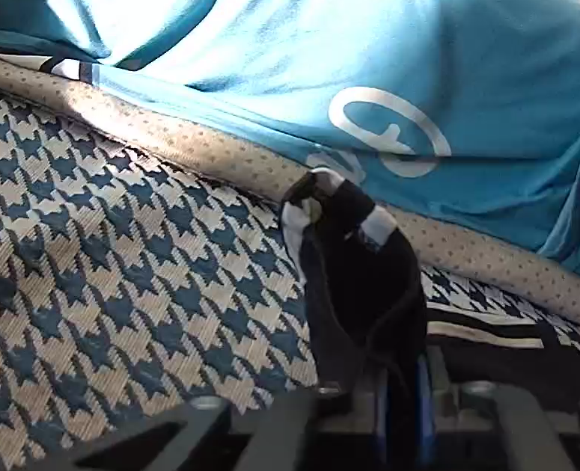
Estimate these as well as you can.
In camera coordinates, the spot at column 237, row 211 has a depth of 27 cm.
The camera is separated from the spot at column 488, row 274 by 28 cm.
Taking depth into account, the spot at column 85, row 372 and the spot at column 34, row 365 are 2 cm apart.
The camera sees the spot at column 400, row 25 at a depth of 29 cm.
